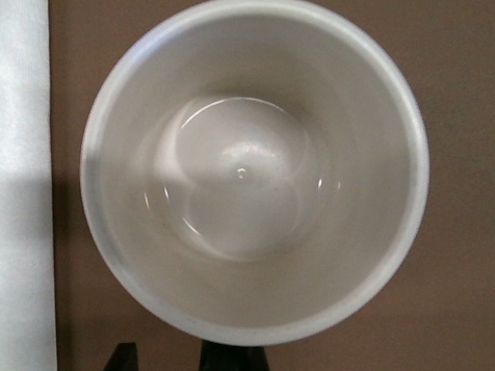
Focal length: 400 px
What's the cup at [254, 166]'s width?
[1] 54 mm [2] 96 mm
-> 2
